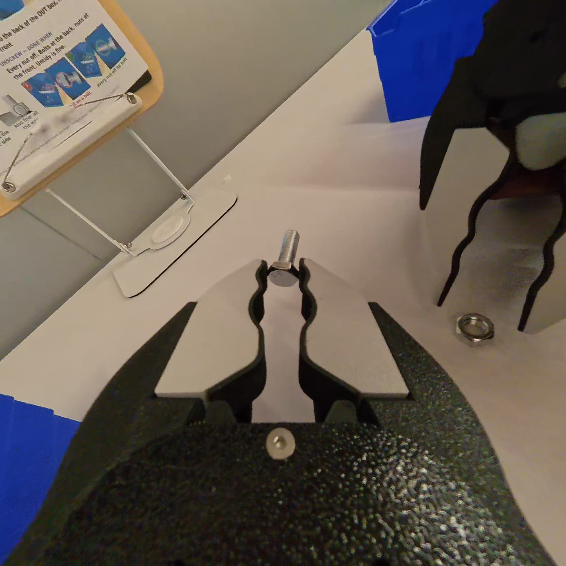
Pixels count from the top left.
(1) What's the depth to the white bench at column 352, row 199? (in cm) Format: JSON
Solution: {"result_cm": 25.2}
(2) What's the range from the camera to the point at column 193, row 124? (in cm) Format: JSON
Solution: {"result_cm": 48.1}
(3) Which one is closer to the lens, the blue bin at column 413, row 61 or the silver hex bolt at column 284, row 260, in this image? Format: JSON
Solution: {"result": "silver hex bolt"}
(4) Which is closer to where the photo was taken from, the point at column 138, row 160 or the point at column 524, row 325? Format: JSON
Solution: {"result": "point at column 524, row 325"}
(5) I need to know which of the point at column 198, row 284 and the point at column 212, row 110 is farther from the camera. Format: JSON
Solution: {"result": "point at column 212, row 110"}
